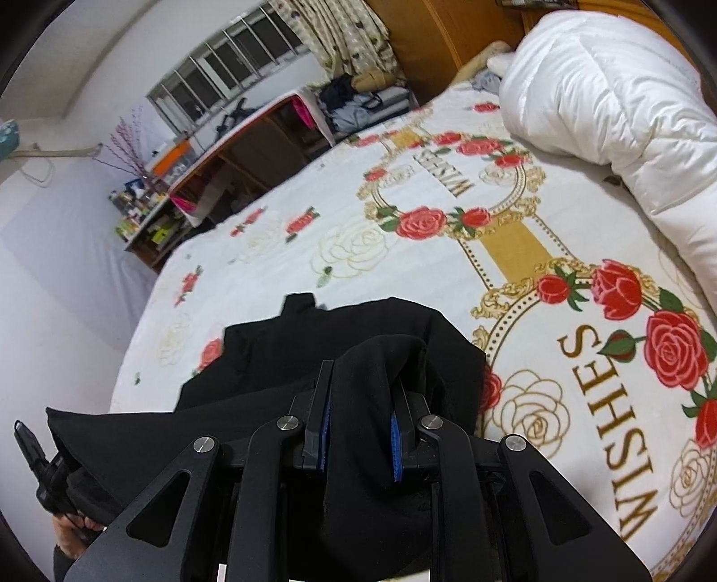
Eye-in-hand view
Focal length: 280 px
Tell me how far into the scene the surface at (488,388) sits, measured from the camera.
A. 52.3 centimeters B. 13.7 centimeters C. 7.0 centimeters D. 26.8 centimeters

D

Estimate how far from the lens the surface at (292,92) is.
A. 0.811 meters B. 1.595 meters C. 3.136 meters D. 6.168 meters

A

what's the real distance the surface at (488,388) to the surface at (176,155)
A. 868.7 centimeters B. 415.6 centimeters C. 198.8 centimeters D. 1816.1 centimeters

C

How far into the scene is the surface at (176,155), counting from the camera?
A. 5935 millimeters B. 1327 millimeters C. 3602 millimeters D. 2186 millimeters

B

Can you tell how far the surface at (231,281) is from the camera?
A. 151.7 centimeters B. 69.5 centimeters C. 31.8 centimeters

B

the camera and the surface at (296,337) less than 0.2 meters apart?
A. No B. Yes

A

